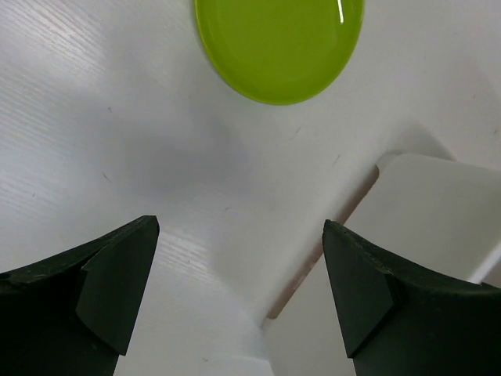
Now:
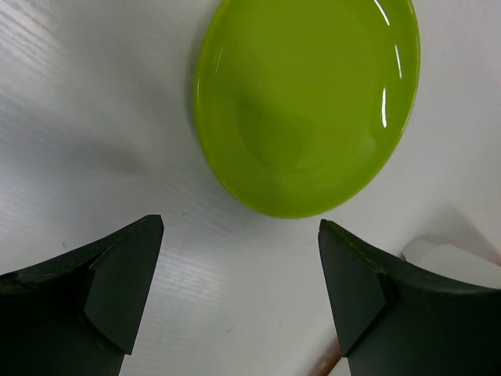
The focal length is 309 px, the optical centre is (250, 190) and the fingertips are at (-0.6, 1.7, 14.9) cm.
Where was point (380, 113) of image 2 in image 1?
[338, 12]
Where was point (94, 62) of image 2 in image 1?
out of view
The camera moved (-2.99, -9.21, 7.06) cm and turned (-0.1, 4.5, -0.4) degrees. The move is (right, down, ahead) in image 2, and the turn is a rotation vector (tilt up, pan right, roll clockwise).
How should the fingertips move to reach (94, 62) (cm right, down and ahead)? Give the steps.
In image 1: out of view, so can't triangulate
Depth ~ 13.4 cm
Right of the camera ~ -6.9 cm
Down from the camera ~ -5.7 cm
Offset = (right, down, depth) - fingertips = (-6.9, -5.7, 13.4) - (-0.6, 1.7, 14.9) = (-6.3, -7.4, -1.5) cm
Between the fingers? no
